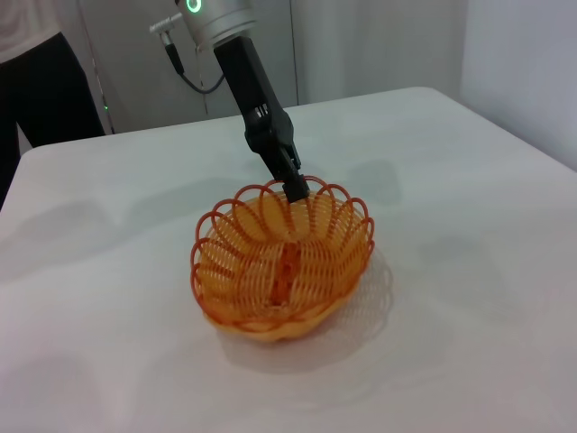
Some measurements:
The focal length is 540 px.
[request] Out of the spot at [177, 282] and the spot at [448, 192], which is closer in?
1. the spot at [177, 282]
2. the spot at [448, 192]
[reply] 1
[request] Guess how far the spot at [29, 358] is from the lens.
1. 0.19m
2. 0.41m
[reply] 2
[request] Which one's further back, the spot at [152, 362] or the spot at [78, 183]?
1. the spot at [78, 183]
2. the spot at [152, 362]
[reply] 1
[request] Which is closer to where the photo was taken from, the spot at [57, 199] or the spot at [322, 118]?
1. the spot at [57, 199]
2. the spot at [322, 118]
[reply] 1
